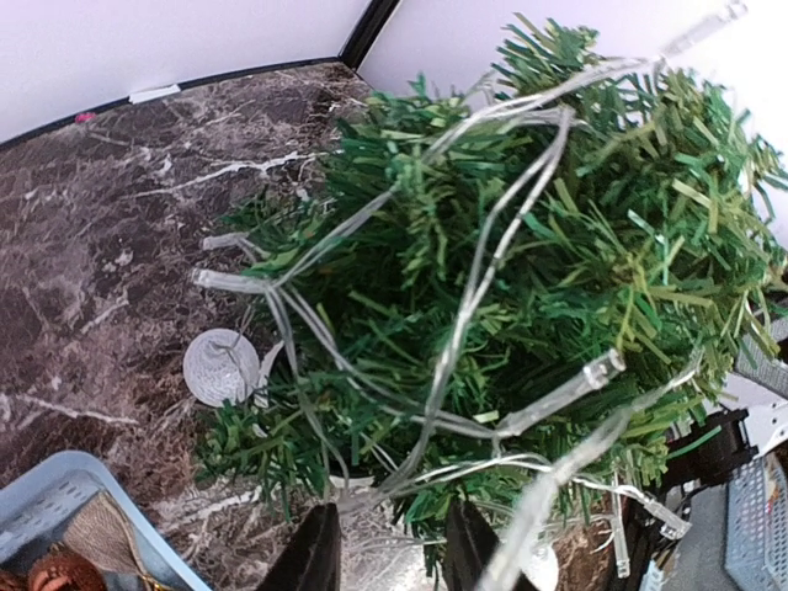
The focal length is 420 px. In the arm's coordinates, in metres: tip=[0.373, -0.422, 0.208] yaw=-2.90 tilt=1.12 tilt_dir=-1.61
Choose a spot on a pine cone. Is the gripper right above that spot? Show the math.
Pine cone: at (62, 571)
Spot straight below the gripper: (244, 537)
Error right in the image ≈ -0.104 m
Error up in the image ≈ -0.040 m
Image right, in the arm's axes = (cos(yaw), sin(yaw)) = (cos(-2.90), sin(-2.90)) = (-0.971, -0.239)
Image up, in the arm's axes = (-sin(yaw), cos(yaw)) = (0.239, -0.971)
Move = error right * image right + error up * image up = -0.104 * (-0.971, -0.239) + (-0.040) * (0.239, -0.971) = (0.091, 0.064) m
New position = tip + move = (0.373, -0.422) + (0.091, 0.064) = (0.464, -0.358) m
Length of the move = sqrt(0.091^2 + 0.064^2) = 0.111 m
Lined up (within 0.02 m)? 0.111 >= 0.02, so no
